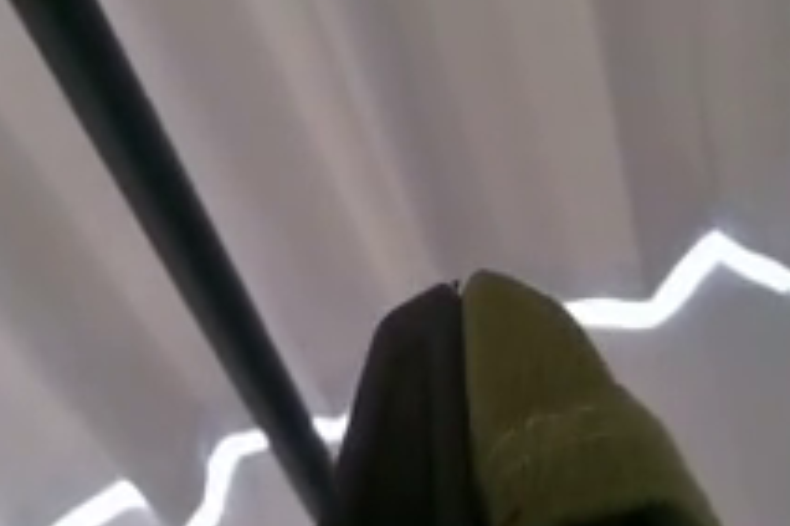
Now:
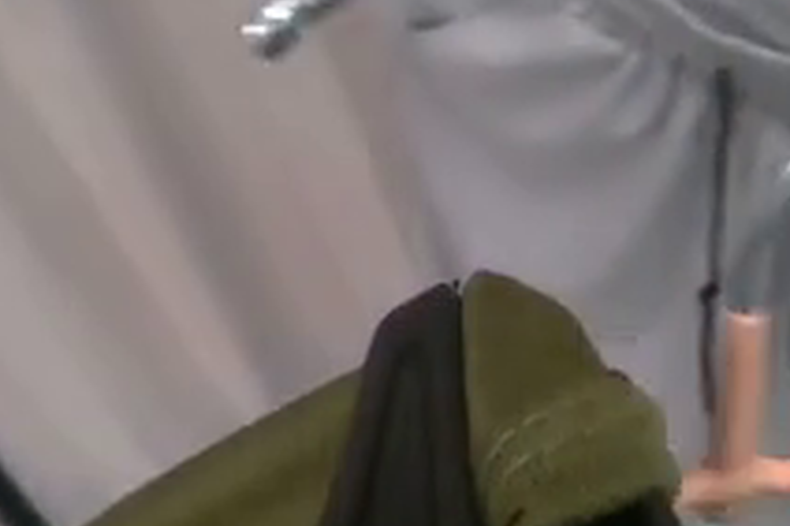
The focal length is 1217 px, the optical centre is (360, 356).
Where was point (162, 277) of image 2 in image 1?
[344, 166]
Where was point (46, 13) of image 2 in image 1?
out of view
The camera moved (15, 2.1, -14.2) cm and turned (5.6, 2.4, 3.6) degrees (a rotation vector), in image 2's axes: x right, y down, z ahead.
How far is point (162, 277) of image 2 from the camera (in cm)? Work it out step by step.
In image 1: (344, 166)
Lens distortion: small
With the camera's turn undone = (344, 166) rotated by (-5.6, -2.4, -3.6) degrees = (285, 289)
Shift in x = 285 − 162 = 123 px
Pixels from centre = 285 − 360 = -75 px
Depth = (focal length × move right − pixels from centre × move ahead) / shift = (1217 × 15 − (-75) × (-14.2)) / 123 = (18255 − 1065) / 123 = 17190 / 123 = 139.8 cm
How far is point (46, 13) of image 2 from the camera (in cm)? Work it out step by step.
In image 1: out of view, so can't triangulate
Depth by eye ≈ 111.8 cm
